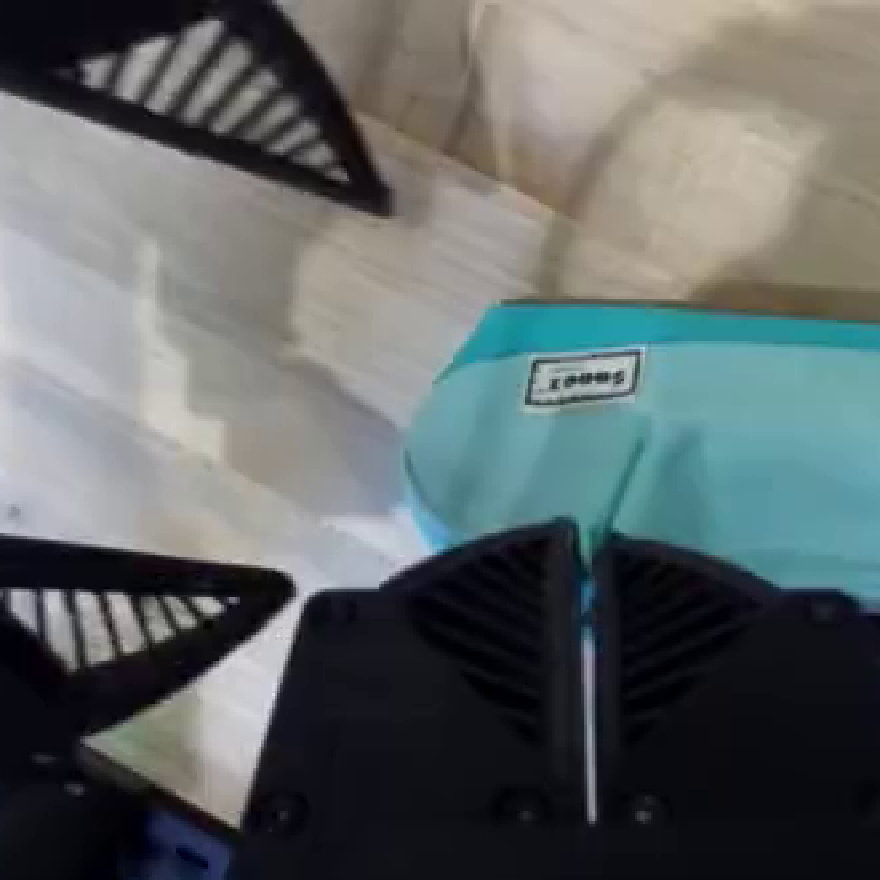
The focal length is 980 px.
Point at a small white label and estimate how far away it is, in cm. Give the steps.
Pixel: (574, 377)
Edges: (530, 384), (639, 375)
Span in pixels = sqrt((639 - 530)^2 + (384 - 375)^2) = 109 px
Real span: about 3.1 cm
Distance = focal length * real span / span in pixels = 980 * 3.1 / 109 = 27.9 cm
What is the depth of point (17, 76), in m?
0.178
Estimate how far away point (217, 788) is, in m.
0.402
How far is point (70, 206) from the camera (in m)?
0.337
